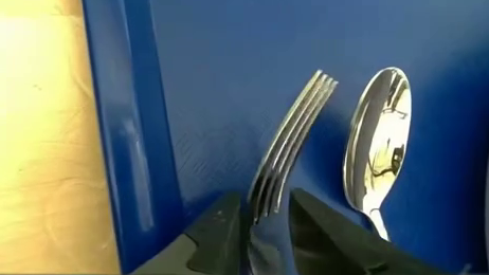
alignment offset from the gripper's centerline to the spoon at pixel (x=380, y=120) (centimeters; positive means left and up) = -4.3, 2.3
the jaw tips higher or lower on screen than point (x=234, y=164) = lower
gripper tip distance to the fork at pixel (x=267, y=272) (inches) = 0.9
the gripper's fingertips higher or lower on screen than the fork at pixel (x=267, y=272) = higher
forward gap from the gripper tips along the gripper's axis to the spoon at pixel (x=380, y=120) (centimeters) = 2.1
